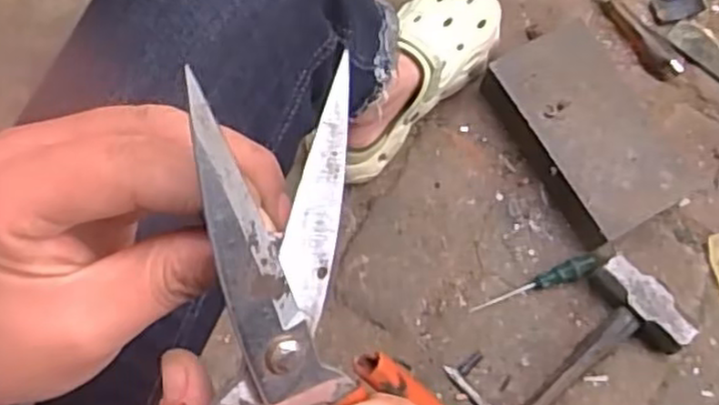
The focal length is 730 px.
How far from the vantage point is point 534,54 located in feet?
2.51

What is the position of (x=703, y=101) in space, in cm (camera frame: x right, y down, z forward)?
(37.3, -11.0, 80.6)

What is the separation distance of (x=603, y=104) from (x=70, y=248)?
2.131ft

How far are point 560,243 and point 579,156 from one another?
0.10 meters

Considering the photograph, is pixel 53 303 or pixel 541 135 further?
pixel 541 135

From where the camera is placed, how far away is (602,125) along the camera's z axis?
745 mm

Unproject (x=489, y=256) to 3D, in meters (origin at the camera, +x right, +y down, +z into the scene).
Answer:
(0.135, 0.056, 0.766)

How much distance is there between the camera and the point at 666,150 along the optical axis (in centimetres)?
73.7

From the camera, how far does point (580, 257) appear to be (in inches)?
29.57

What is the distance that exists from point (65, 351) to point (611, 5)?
2.542 feet

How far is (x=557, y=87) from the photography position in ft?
2.48

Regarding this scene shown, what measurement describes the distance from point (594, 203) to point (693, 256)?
0.424 feet

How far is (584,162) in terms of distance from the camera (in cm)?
73.4

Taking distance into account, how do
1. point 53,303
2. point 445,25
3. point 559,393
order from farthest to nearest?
point 445,25
point 559,393
point 53,303

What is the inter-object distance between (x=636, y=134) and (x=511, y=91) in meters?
0.13

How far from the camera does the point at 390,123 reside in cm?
75.1

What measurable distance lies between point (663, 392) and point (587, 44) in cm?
35.6

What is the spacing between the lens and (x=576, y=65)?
76.2 cm

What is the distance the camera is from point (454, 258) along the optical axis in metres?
0.77

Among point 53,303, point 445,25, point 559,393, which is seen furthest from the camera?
point 445,25

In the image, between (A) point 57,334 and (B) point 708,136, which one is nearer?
(A) point 57,334

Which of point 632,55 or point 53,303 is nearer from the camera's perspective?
point 53,303

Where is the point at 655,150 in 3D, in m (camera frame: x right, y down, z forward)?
(0.294, -0.052, 0.736)
